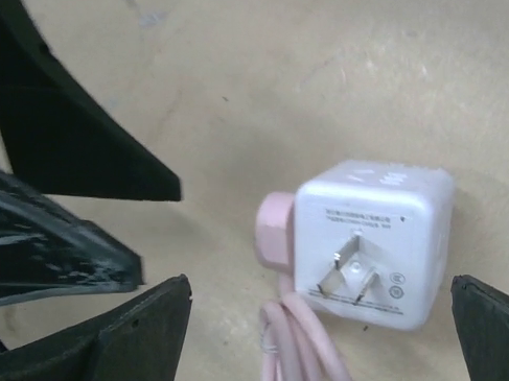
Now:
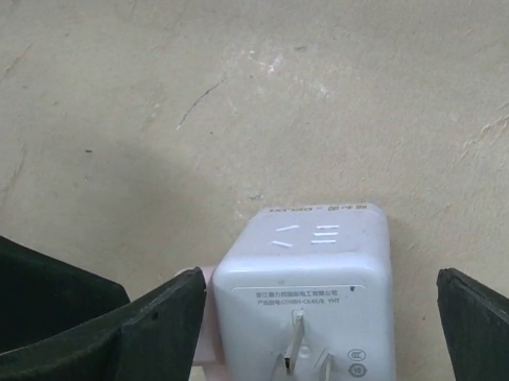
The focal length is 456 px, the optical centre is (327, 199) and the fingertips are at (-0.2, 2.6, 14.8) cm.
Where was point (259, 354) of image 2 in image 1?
[320, 261]
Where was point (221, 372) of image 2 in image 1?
[288, 275]
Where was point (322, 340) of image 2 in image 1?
[371, 259]
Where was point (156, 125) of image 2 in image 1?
[280, 85]
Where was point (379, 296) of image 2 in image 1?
[424, 231]
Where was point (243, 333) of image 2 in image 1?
[310, 241]
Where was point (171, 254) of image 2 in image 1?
[274, 188]
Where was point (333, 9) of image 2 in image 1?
[447, 2]
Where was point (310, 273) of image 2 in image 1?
[371, 201]
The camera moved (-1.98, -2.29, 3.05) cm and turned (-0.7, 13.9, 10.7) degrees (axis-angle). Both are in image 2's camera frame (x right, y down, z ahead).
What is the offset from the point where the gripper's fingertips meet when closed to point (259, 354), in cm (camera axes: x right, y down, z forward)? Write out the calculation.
Match in image 1: (320, 261)
Lens distortion: small
Without the rotation = (320, 261) rotated by (0.7, -13.9, -10.7) degrees = (219, 268)
Disparity in y = 268 - 354 = -86 px
Pixels from centre = 268 - 199 = 69 px
Depth = (focal length * move down - pixels from centre * move ahead) / disparity = (456 * (-2.29) - 69 * 3.05) / (-86) = (-1044.24 - 210.45) / (-86) = -1254.69 / (-86) = 14.6 cm
Right of the camera = (x - centre x) * depth / focal length = (259 - 327) * 14.6 / 456 = -2.2 cm
Down from the camera = (y - centre y) * depth / focal length = (354 - 199) * 14.6 / 456 = 5.0 cm
From the fingertips = (right, down, depth) - fingertips = (-2.2, 5.0, 14.6) - (-0.2, 2.6, 14.8) = (-2.0, 2.4, -0.2) cm
Would closing now pinch that exact spot? maybe
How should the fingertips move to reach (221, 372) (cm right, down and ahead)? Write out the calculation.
Match in image 1: (288, 275)
Lens distortion: small
Without the rotation = (288, 275) rotated by (0.7, -13.9, -10.7) degrees = (188, 290)
Disparity in y = 290 - 372 = -82 px
Pixels from centre = 290 - 199 = 91 px
Depth = (focal length * move down - pixels from centre * move ahead) / disparity = (456 * (-2.29) - 91 * 3.05) / (-82) = (-1044.24 - 277.55) / (-82) = -1321.79 / (-82) = 16.1 cm
Right of the camera = (x - centre x) * depth / focal length = (221 - 327) * 16.1 / 456 = -3.7 cm
Down from the camera = (y - centre y) * depth / focal length = (372 - 199) * 16.1 / 456 = 6.1 cm
From the fingertips = (right, down, depth) - fingertips = (-3.7, 6.1, 16.1) - (-0.2, 2.6, 14.8) = (-3.5, 3.5, 1.3) cm
Would closing now pinch that exact spot? no
